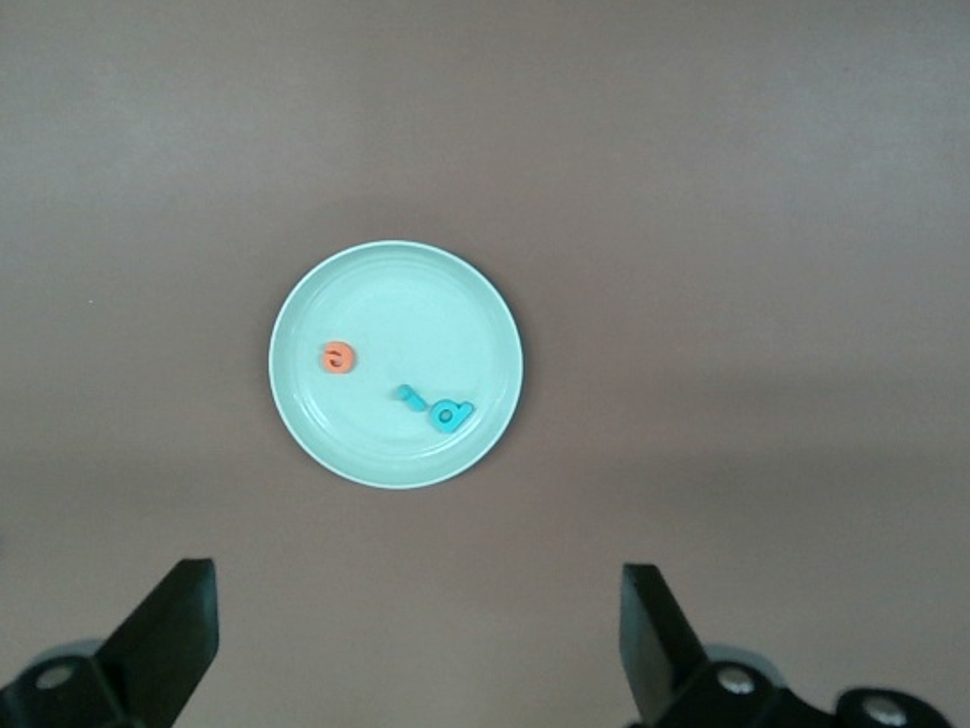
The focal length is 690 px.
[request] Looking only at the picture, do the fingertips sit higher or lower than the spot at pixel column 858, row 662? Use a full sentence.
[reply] In the picture, the fingertips appear higher than the spot at pixel column 858, row 662.
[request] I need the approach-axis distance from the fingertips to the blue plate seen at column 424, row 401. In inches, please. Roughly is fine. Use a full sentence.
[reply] The along-axis distance from the fingertips to the blue plate seen at column 424, row 401 works out to 16 inches.
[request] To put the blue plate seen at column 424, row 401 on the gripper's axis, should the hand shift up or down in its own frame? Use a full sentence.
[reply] In gripper coordinates, the vertical direction toward the blue plate seen at column 424, row 401 is down.
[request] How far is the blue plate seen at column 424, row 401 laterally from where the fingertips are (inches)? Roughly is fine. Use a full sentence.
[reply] Taken left-right from the claw, the blue plate seen at column 424, row 401 is located 1 inch to the left.
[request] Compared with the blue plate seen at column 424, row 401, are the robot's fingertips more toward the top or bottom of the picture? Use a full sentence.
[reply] The robot's fingertips are nearer the bottom of the picture than the blue plate seen at column 424, row 401.
